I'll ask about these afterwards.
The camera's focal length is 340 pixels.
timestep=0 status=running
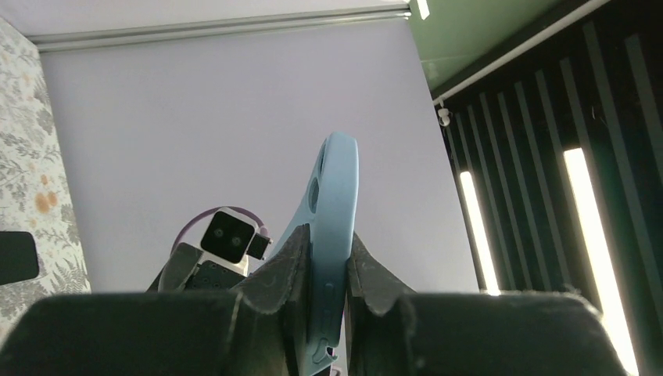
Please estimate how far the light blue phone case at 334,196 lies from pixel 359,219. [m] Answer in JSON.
{"value_m": 0.797}
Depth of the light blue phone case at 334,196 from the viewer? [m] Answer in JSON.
{"value_m": 0.105}
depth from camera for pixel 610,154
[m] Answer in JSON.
{"value_m": 1.665}
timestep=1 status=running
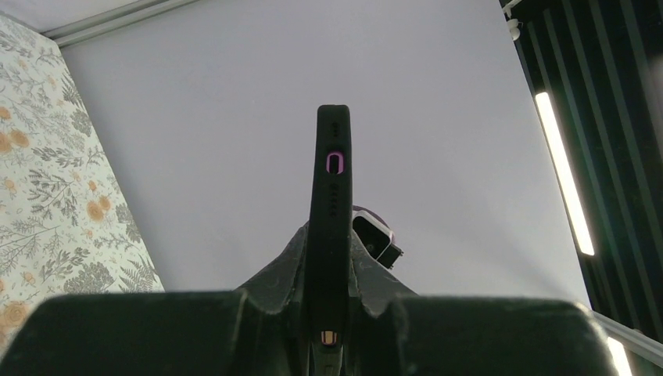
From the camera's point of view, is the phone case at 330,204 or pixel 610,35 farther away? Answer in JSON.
{"value": "pixel 610,35"}
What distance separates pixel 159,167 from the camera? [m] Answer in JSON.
{"value_m": 0.745}
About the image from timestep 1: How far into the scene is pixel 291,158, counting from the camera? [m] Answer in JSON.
{"value_m": 0.765}
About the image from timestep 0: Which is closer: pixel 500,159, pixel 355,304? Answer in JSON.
{"value": "pixel 355,304"}
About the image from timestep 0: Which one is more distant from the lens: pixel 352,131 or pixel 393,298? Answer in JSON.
{"value": "pixel 352,131"}
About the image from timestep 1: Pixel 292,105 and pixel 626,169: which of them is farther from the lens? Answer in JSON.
{"value": "pixel 626,169"}
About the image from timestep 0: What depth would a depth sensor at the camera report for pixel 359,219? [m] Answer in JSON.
{"value_m": 0.896}
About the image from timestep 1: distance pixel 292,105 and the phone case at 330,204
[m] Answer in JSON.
{"value_m": 0.692}
